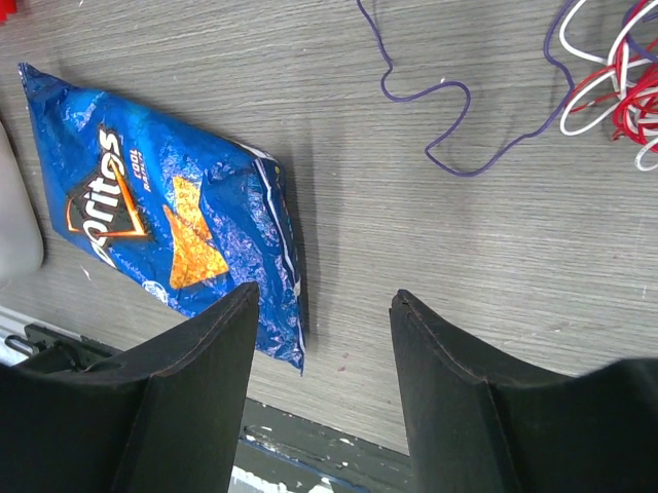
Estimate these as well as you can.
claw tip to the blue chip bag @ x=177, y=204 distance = 0.217m.
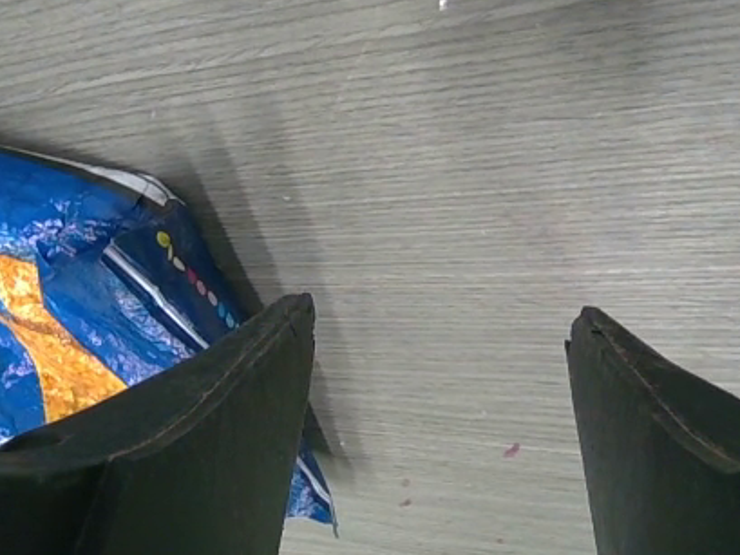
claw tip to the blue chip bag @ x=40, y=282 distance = 0.190m.
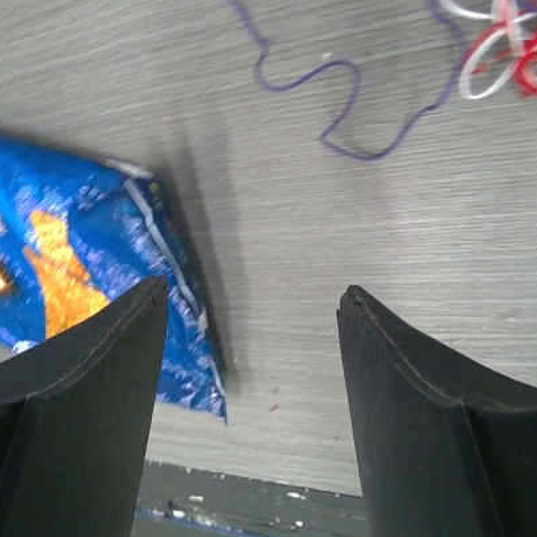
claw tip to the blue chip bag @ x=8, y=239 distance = 0.268m.
